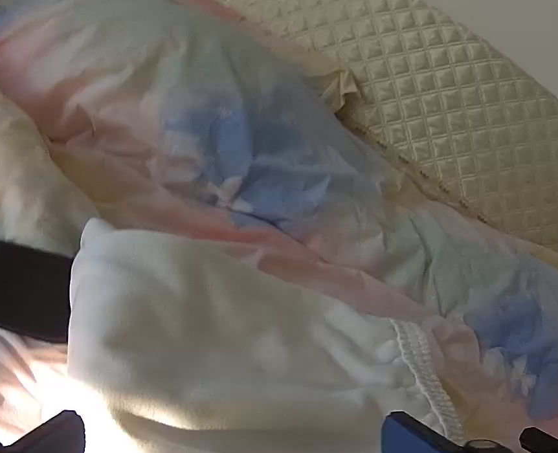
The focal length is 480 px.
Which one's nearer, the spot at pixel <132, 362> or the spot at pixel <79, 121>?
Out of the spot at pixel <132, 362> and the spot at pixel <79, 121>, closest to the camera is the spot at pixel <132, 362>.

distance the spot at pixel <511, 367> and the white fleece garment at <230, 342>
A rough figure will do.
distance from the spot at pixel <511, 367> to the white fleece garment at <230, 342> is roughly 51 cm

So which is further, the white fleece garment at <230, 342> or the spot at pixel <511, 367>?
Depth comparison of the white fleece garment at <230, 342> and the spot at pixel <511, 367>: the farther is the spot at pixel <511, 367>.

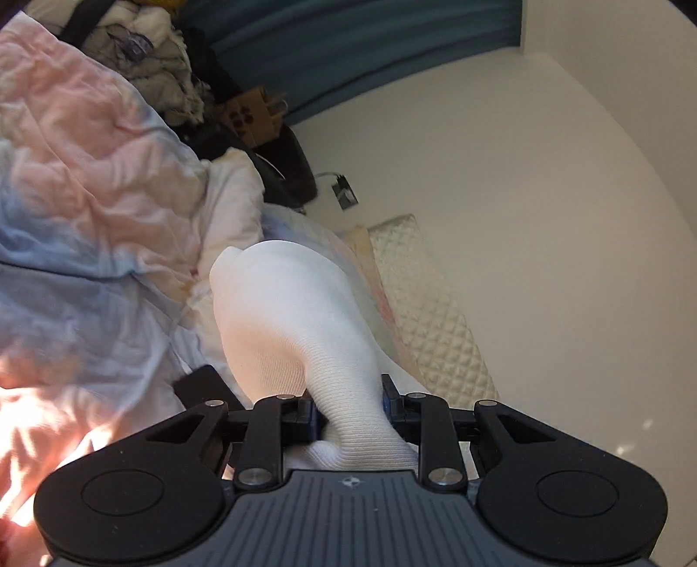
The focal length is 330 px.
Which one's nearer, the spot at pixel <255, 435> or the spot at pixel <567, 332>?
Out of the spot at pixel <255, 435> and the spot at pixel <567, 332>, closest to the camera is the spot at pixel <255, 435>.

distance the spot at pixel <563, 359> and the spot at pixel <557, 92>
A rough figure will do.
distance from the spot at pixel <563, 359> to the spot at pixel <557, 92> is roughly 154 cm

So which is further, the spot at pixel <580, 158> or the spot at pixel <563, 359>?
Depth comparison of the spot at pixel <580, 158> and the spot at pixel <563, 359>: the farther is the spot at pixel <580, 158>.

